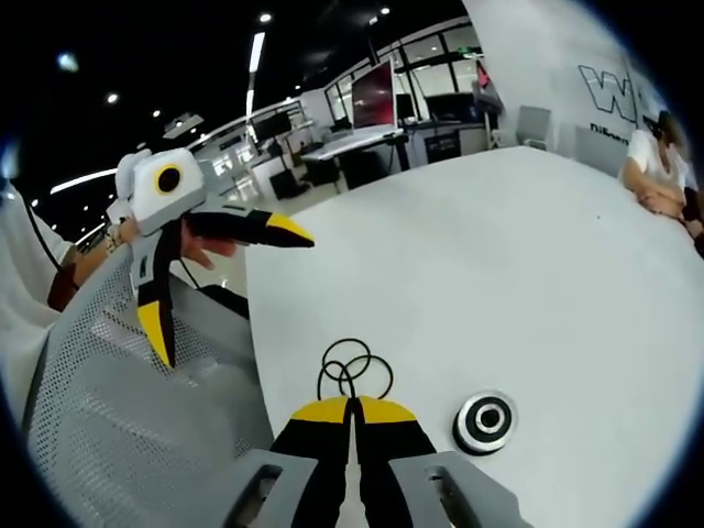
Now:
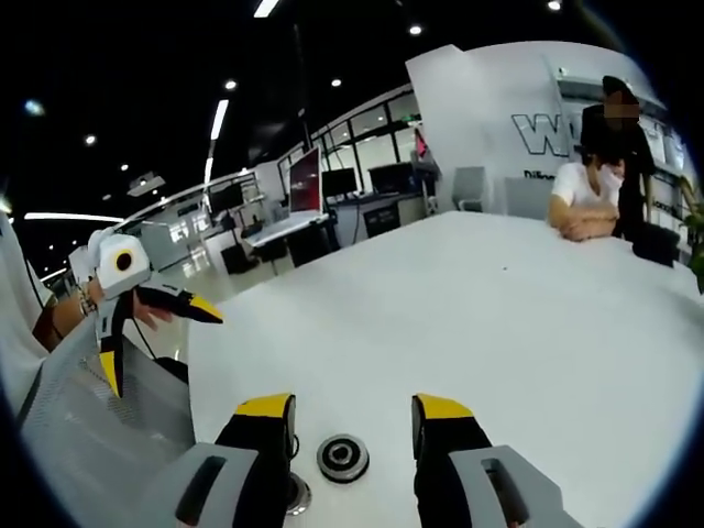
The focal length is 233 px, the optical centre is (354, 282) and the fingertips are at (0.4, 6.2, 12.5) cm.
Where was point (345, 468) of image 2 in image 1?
[494, 435]
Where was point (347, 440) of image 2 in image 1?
[498, 400]
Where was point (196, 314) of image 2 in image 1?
[274, 237]
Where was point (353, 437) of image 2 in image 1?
[504, 396]
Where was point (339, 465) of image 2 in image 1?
[488, 435]
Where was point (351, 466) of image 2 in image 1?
[501, 434]
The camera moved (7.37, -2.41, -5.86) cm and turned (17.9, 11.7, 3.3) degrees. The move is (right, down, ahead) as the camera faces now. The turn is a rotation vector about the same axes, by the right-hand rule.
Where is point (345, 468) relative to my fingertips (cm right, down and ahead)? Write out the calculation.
In image 1: (494, 435)
Lens distortion: too large to triangulate
Depth by eye ≈ 13.7 cm
Right of the camera ≈ -0.6 cm
Down from the camera ≈ 14.2 cm
Offset = (right, down, depth) − fingertips = (-0.6, 14.2, 13.7) − (0.4, 6.2, 12.5) = (-1.0, 8.0, 1.2) cm
Is that point where the fingertips would close? no
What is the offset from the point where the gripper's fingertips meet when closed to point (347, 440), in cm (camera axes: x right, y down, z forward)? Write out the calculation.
In image 1: (498, 400)
Lens distortion: too large to triangulate
Depth by eye ≈ 15.9 cm
Right of the camera ≈ -0.6 cm
Down from the camera ≈ 12.9 cm
Offset = (right, down, depth) − fingertips = (-0.6, 12.9, 15.9) − (0.4, 6.2, 12.5) = (-1.0, 6.7, 3.4) cm
Is that point where the fingertips would close? no
